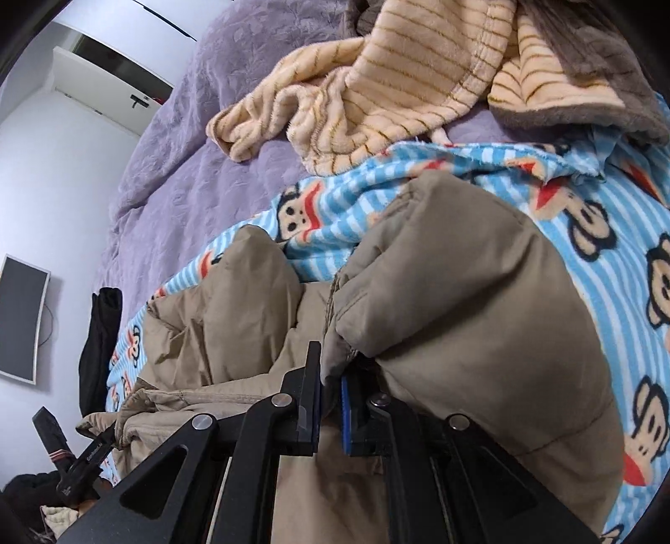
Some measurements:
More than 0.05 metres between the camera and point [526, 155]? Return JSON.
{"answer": true}
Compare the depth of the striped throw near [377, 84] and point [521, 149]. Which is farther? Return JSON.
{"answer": "striped throw near [377, 84]"}
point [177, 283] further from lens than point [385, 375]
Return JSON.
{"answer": true}
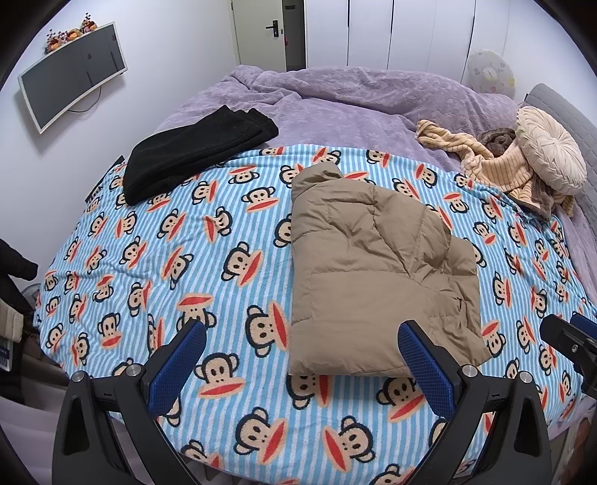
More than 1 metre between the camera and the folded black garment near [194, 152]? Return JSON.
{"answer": false}
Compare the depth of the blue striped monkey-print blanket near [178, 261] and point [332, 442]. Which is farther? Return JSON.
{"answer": "blue striped monkey-print blanket near [178, 261]"}
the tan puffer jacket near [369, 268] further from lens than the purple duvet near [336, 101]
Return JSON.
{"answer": false}
